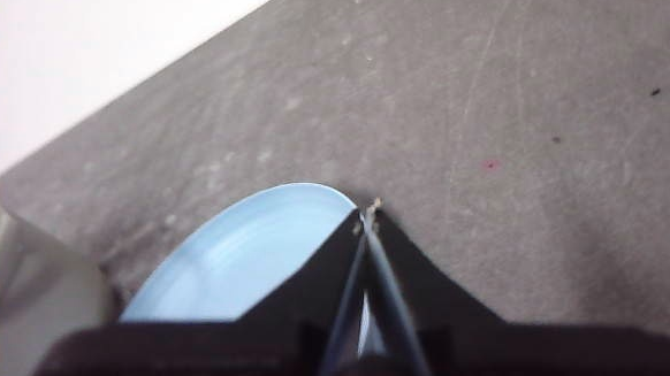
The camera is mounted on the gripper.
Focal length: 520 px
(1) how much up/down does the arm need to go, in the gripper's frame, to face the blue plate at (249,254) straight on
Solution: down: 13.5cm
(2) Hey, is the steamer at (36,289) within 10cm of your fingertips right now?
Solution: no
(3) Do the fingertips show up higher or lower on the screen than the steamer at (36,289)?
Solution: higher
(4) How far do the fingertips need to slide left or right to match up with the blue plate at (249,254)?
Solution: left: 7.8cm
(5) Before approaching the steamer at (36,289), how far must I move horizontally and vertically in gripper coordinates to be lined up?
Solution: left: 19.2cm / down: 12.8cm
